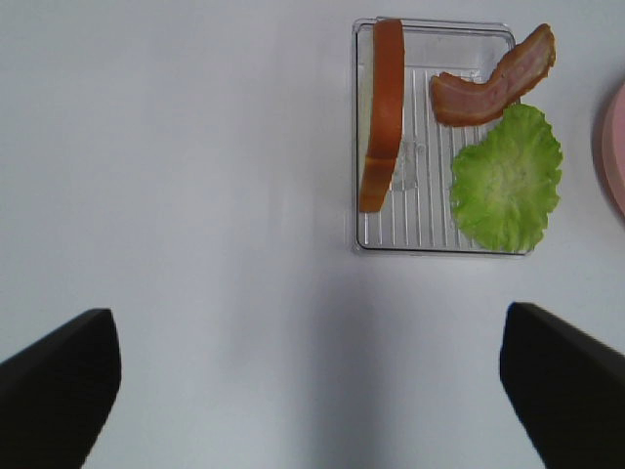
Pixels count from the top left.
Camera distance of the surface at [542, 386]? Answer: 10.4 centimeters
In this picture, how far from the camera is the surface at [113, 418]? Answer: 35.4 centimeters
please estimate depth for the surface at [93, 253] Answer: 38.3 centimeters
